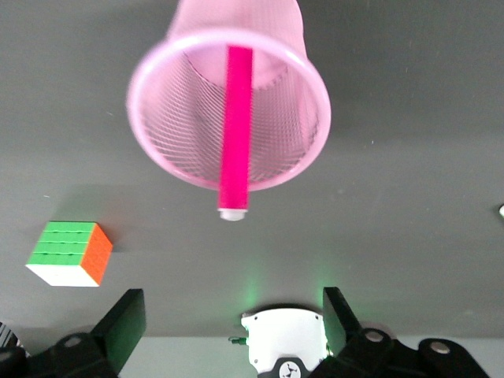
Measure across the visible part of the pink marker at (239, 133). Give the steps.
Actual span ~ 1.4 cm
Endpoints: (223, 133), (250, 134)
Span in pixels = sqrt((250 - 223)**2 + (134 - 133)**2) = 27 px
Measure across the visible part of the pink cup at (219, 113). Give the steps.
Actual span ~ 12.2 cm
Endpoints: (170, 173), (301, 16)
Span in pixels = sqrt((301 - 170)**2 + (173 - 16)**2) = 204 px
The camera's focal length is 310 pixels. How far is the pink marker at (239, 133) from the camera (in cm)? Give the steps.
Distance from the camera = focal length * actual span / span in pixels = 310 * 1.4 / 27 = 16.1 cm
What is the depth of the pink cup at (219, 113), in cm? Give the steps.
Distance from the camera = focal length * actual span / span in pixels = 310 * 12.2 / 204 = 18.5 cm
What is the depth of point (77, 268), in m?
0.35
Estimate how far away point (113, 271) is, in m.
0.49
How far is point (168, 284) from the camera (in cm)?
52.9
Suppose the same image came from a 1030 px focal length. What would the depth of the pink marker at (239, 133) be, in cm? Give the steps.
Distance from the camera = focal length * actual span / span in pixels = 1030 * 1.4 / 27 = 53.4 cm
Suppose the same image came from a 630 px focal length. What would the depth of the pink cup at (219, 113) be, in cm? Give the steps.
Distance from the camera = focal length * actual span / span in pixels = 630 * 12.2 / 204 = 37.7 cm
